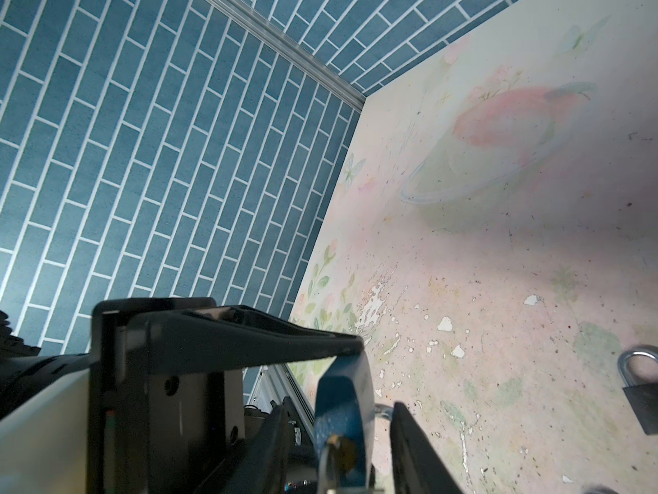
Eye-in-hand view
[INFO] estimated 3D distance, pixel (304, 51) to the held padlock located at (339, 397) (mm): 839
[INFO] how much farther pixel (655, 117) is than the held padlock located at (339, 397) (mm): 155
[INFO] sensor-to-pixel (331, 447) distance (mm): 83
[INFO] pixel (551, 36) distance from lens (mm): 356
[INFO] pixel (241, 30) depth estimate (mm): 699
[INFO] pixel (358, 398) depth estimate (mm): 85
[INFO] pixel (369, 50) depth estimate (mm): 656
